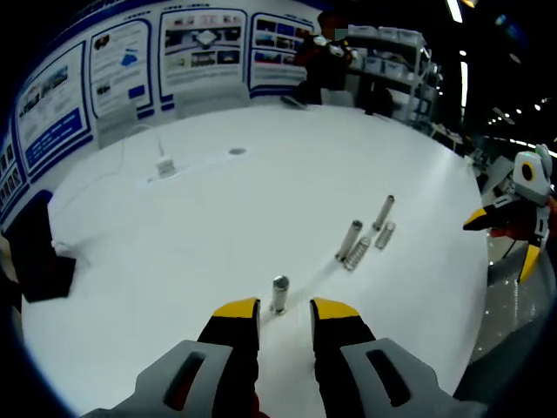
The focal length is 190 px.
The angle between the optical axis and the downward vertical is 49 deg.
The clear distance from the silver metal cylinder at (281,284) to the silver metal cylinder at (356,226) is 8.5cm.
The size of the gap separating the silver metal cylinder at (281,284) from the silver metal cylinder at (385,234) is 14.5cm.
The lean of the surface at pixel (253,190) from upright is 90 deg.
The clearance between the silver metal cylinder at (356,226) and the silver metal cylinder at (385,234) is 5.2cm.
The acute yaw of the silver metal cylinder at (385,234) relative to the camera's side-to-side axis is 46 deg.
